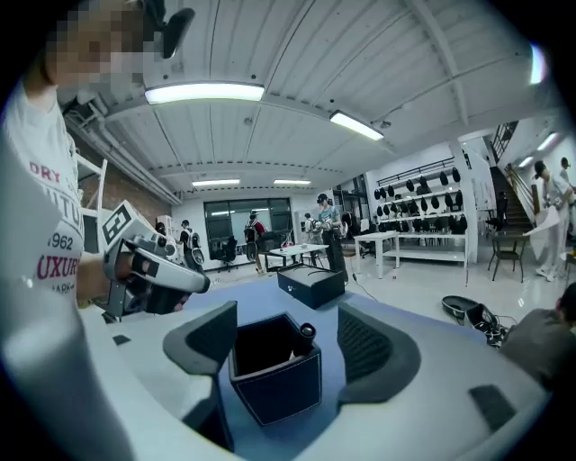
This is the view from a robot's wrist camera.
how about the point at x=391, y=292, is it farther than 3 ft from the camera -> yes
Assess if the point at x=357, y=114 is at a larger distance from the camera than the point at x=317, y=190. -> no
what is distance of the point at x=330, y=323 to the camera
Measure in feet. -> 0.9 ft
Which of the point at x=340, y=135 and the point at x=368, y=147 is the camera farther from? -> the point at x=368, y=147
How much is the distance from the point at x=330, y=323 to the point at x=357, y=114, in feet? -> 9.2 ft
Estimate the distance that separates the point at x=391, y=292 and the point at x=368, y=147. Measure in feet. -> 10.2 ft
